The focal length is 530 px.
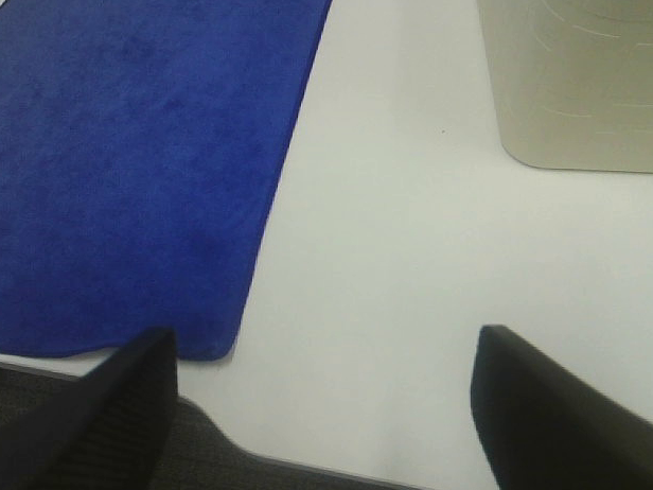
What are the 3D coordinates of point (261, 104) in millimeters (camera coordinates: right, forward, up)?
(-56, 449, 120)

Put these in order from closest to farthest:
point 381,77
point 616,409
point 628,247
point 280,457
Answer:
point 616,409, point 280,457, point 628,247, point 381,77

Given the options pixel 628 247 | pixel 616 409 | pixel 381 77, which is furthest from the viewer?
pixel 381 77

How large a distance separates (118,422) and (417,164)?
35.3cm

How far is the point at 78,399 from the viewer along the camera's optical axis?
0.086 meters

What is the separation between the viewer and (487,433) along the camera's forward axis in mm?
114

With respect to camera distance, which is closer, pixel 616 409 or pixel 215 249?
pixel 616 409

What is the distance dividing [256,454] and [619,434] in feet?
0.853

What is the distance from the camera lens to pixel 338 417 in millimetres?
316

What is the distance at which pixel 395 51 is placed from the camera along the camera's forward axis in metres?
0.484

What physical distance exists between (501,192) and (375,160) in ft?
0.322

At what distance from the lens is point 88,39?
49.4cm

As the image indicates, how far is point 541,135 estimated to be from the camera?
1.245ft

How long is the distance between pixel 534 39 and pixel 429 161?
0.374ft

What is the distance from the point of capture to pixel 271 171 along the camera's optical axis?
0.412 m

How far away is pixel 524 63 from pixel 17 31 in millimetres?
457

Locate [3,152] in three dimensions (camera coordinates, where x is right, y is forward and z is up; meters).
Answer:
(-0.257, 0.423, 0.074)

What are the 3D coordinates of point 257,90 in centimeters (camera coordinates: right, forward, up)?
(-6.1, 45.9, 13.5)

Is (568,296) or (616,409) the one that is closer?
(616,409)

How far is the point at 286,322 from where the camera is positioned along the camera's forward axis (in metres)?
0.347

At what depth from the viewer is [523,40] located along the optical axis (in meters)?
0.355

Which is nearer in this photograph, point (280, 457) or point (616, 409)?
point (616, 409)

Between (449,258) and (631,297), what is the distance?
4.60 inches
